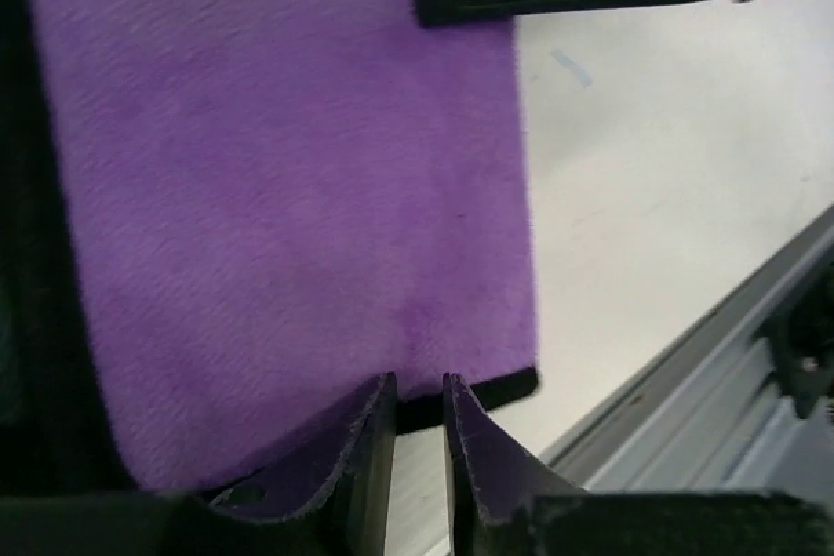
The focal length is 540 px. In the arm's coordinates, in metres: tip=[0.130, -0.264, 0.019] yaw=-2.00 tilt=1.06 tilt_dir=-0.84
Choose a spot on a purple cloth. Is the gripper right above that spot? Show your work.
Purple cloth: pixel (292, 162)
Spot straight below the gripper: (403, 383)
Gap right in the picture ≈ -0.037 m
Gap up in the picture ≈ 0.056 m
Picture right, in the arm's axes = (cos(yaw), sin(yaw)) = (cos(-2.00), sin(-2.00)) = (-0.416, -0.909)
Picture up, in the arm's axes = (-sin(yaw), cos(yaw)) = (0.909, -0.416)
Move = gap right * picture right + gap up * picture up = -0.037 * (-0.416, -0.909) + 0.056 * (0.909, -0.416) = (0.066, 0.010) m
New position = tip + move = (0.130, -0.264) + (0.066, 0.010) = (0.196, -0.254) m
Length of the move = sqrt(0.066^2 + 0.010^2) = 0.067 m
Lined up (within 0.02 m)? 0.067 >= 0.02, so no
